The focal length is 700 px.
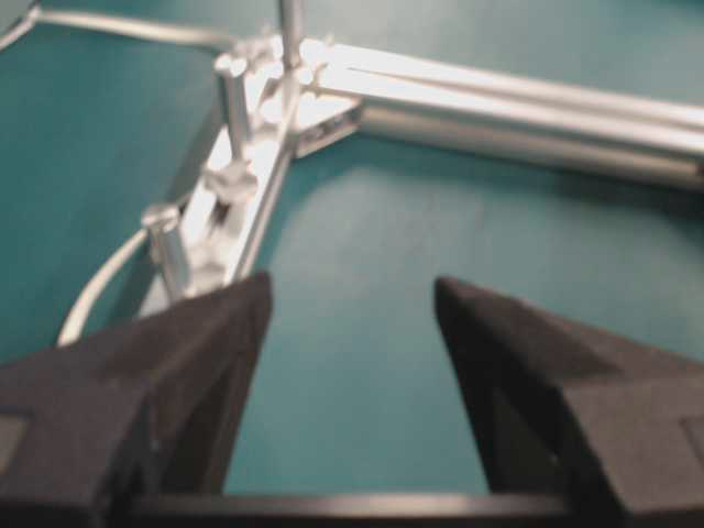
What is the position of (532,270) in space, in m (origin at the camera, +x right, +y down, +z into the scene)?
(0.093, 0.005, 0.335)

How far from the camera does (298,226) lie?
0.344 meters

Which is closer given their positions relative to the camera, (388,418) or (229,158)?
(388,418)

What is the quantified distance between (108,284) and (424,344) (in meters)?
0.146

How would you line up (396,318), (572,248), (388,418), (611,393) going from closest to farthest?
(611,393) → (388,418) → (396,318) → (572,248)

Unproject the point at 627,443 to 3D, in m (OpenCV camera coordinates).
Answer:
(0.032, 0.020, 0.077)

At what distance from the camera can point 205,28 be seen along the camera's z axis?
430 millimetres

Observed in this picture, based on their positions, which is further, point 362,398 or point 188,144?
point 188,144

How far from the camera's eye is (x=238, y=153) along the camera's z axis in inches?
12.58

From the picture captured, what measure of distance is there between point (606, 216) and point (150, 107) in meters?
0.251

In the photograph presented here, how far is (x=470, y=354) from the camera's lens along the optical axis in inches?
5.41

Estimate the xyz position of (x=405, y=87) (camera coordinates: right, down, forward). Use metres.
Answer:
(0.034, -0.090, 0.364)

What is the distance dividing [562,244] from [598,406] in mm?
271

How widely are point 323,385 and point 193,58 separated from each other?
0.224m

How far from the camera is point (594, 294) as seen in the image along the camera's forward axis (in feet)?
1.077

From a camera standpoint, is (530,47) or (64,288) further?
(530,47)

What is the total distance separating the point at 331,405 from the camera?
0.291 m

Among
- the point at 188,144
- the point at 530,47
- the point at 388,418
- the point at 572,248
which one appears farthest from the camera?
the point at 530,47

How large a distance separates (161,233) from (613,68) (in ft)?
1.028

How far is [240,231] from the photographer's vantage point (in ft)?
0.995

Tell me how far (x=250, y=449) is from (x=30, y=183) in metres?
0.182

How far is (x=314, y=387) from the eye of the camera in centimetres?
29.5

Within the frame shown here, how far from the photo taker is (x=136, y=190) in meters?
0.353
